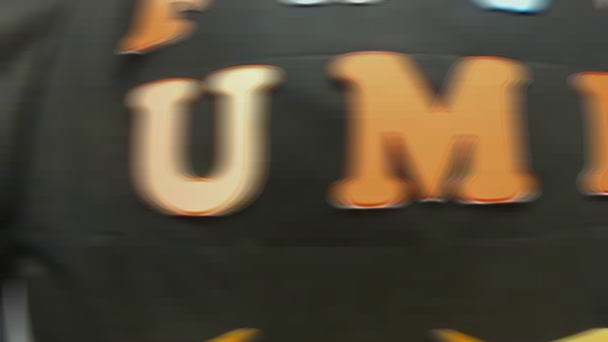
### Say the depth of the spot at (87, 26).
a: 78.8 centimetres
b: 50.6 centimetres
a: 78.8 centimetres

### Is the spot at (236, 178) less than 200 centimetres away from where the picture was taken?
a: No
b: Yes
b: Yes

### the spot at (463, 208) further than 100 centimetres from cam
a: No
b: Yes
a: No

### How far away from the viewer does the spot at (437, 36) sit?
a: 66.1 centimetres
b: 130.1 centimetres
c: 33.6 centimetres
a: 66.1 centimetres

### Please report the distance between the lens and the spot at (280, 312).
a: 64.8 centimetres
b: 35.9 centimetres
a: 64.8 centimetres

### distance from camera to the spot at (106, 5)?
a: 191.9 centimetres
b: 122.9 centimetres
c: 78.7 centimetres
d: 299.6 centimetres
c: 78.7 centimetres

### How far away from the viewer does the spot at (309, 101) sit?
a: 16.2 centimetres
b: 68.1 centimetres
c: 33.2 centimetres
b: 68.1 centimetres

